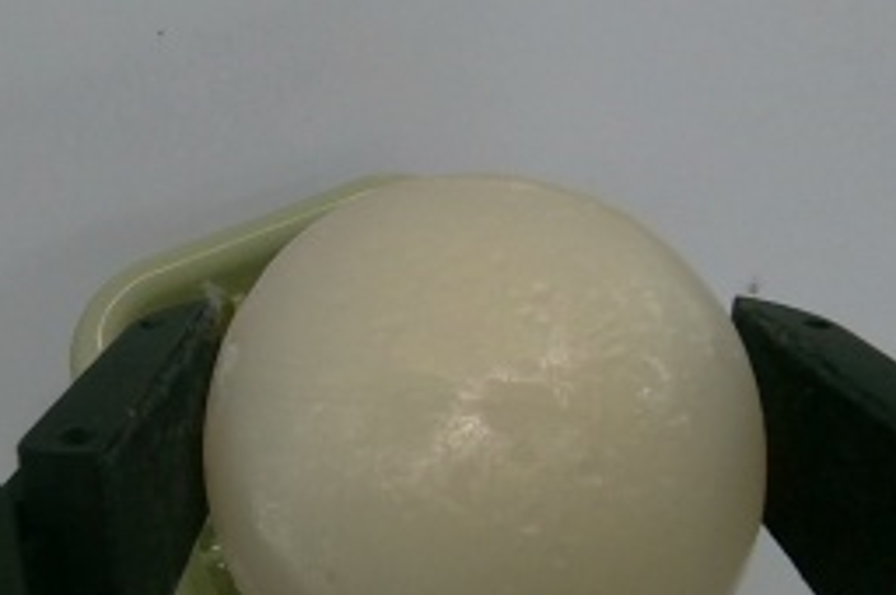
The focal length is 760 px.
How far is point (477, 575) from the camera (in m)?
0.07
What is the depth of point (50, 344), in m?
0.17
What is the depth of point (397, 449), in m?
0.08
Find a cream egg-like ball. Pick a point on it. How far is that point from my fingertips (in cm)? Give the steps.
Where the fingertips would meet: pixel (457, 355), depth ≈ 11.4 cm
Cream egg-like ball: pixel (488, 418), depth ≈ 7.6 cm
Forward = object depth - fingertip depth = 7.6 - 11.4 = -3.8 cm
Right of the fingertips ≈ 0.0 cm
Down from the fingertips ≈ 0.4 cm
Distance = √(forward² + right² + down²) = √((-3.8)² + 0.0² + 0.4²) = 3.8 cm
